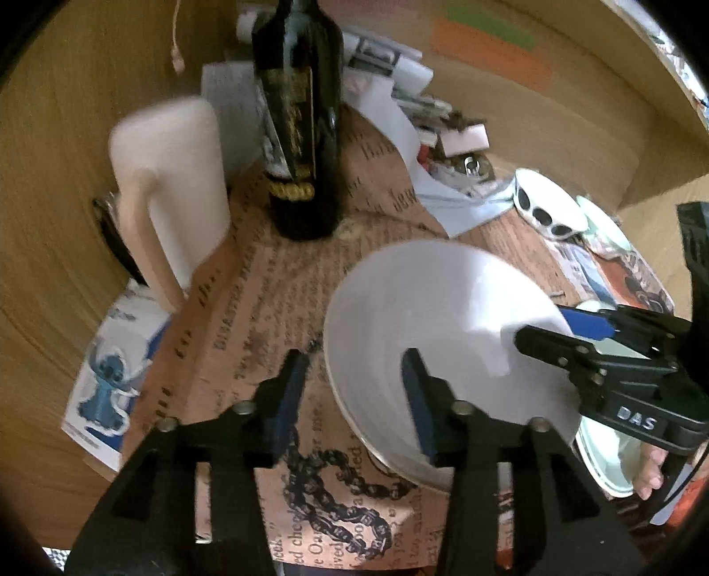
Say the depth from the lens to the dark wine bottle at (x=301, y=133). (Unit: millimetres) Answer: 181 mm.
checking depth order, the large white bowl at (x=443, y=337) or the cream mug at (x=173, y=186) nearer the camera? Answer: The cream mug.
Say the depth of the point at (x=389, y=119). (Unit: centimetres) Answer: 24.8 cm.
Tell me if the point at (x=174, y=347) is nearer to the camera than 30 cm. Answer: Yes.
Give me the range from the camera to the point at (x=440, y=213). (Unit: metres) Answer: 0.304 m.
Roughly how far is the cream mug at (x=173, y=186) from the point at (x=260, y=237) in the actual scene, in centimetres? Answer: 12.9 cm.
